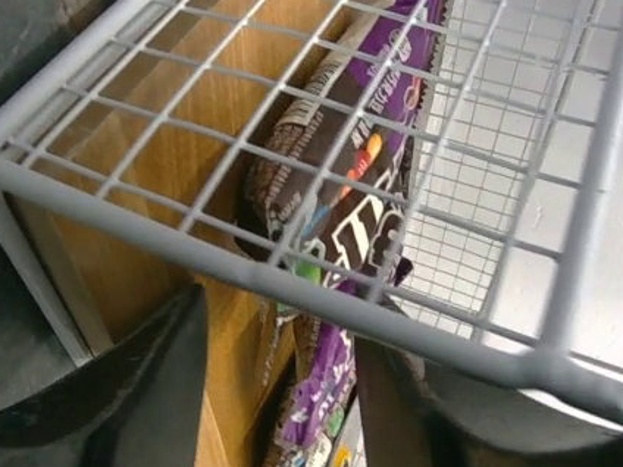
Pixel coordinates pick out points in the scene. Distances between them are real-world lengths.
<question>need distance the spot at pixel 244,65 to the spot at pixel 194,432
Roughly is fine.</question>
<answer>approx. 78 millimeters</answer>
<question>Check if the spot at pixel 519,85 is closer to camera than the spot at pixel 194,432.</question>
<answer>no</answer>
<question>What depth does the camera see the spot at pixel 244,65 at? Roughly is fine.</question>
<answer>approx. 139 millimeters</answer>
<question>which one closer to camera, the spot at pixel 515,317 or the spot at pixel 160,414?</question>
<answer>the spot at pixel 160,414</answer>
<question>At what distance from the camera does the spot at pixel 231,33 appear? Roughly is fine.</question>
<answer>approx. 116 millimeters</answer>
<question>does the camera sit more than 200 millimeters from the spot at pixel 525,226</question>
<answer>yes</answer>
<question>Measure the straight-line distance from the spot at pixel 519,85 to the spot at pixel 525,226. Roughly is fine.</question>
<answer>approx. 131 millimeters</answer>
